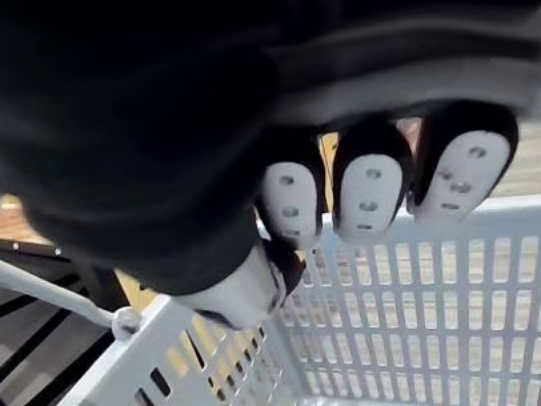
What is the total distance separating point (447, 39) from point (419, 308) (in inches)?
9.89

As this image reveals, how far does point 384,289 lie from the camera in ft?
0.927

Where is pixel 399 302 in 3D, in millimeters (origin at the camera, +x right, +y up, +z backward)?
(94, -73, -284)

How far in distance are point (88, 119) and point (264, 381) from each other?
315mm

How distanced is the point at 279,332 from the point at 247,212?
282 mm

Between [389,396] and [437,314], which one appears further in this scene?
[389,396]

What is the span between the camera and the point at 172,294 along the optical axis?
8.4 centimetres

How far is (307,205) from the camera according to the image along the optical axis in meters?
0.089

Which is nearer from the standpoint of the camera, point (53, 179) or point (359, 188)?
point (53, 179)

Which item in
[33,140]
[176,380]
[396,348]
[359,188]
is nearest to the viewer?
[33,140]

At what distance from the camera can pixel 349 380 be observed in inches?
13.48

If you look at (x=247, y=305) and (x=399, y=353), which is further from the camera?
(x=399, y=353)

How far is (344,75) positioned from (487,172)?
0.035 m

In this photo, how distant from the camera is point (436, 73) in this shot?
6.8 centimetres

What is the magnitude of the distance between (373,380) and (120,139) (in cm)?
33.8

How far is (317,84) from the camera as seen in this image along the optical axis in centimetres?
7.1

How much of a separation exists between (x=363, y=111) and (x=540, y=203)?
197 mm

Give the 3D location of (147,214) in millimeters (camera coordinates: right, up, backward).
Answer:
(-20, -2, -66)

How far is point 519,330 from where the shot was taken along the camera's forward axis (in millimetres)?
260

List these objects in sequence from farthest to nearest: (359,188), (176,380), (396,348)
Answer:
1. (396,348)
2. (176,380)
3. (359,188)

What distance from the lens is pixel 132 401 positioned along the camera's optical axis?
0.680 feet

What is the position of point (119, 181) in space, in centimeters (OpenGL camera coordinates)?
(-2.2, 0.3, -6.0)

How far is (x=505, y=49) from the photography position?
6.4 centimetres
